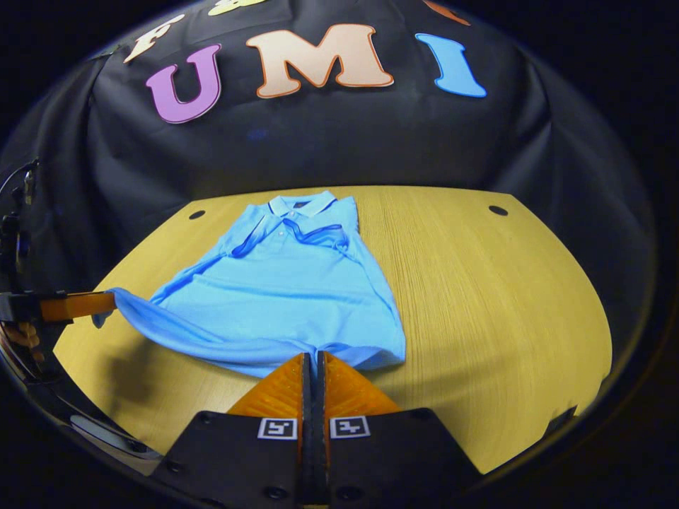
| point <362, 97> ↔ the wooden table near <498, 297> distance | 22.5 in. |
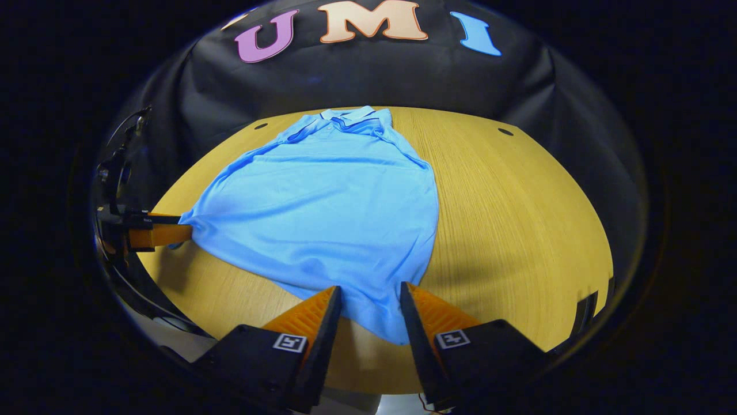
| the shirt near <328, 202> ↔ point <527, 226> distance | 9.8 in. |
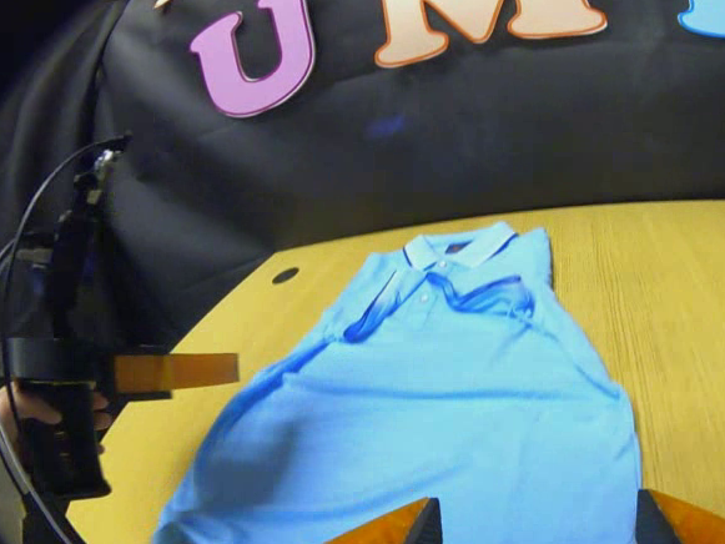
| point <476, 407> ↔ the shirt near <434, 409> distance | 1.3 in. |
